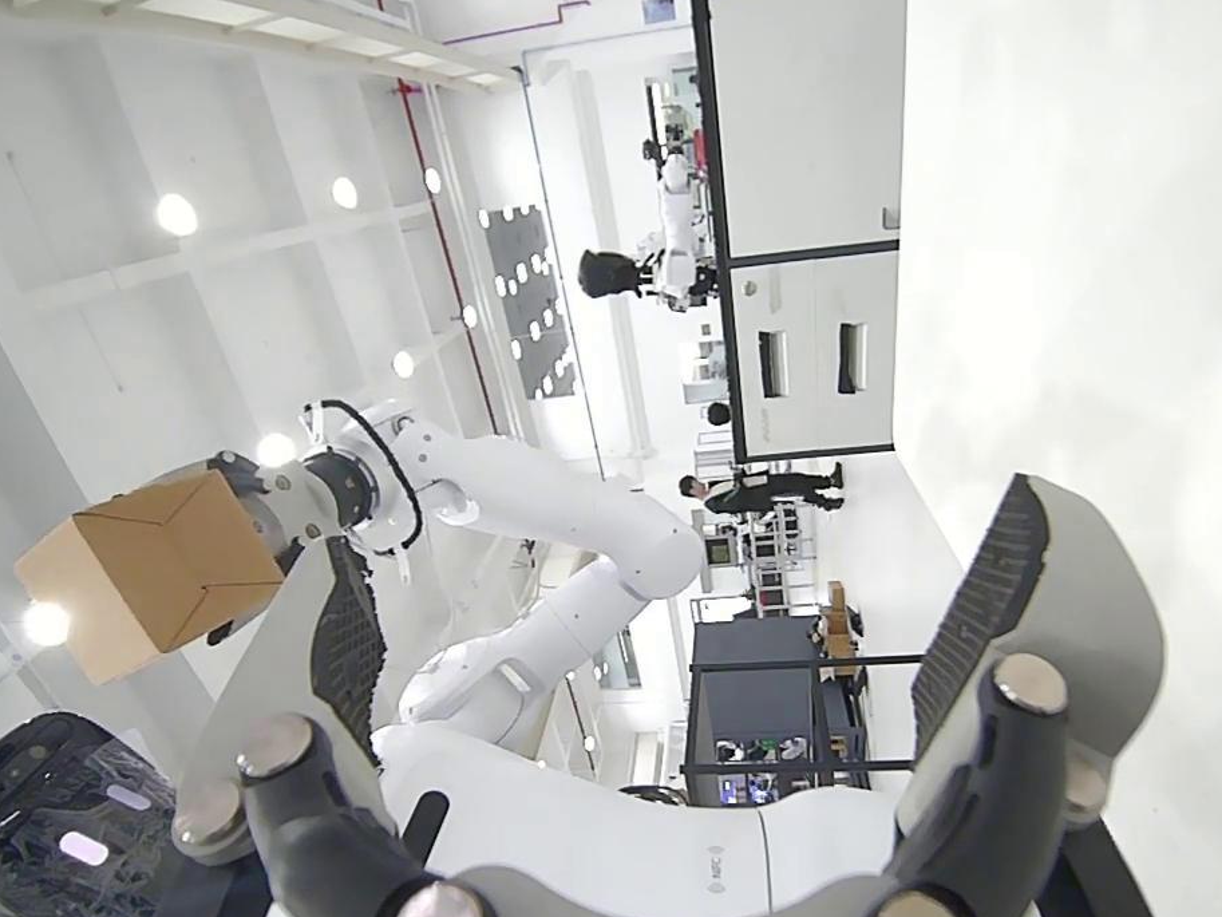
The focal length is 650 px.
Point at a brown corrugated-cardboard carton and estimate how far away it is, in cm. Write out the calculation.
Pixel: (146, 570)
Endpoints: (111, 501), (185, 642)
Apparent size = √((185 − 111)² + (642 − 501)²) = 159 px
Real size ≈ 8.1 cm
Depth = focal length × real size / apparent size = 650 × 8.1 / 159 = 33.1 cm
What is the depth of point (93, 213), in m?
3.25
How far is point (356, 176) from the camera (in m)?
5.46
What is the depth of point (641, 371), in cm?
701.0
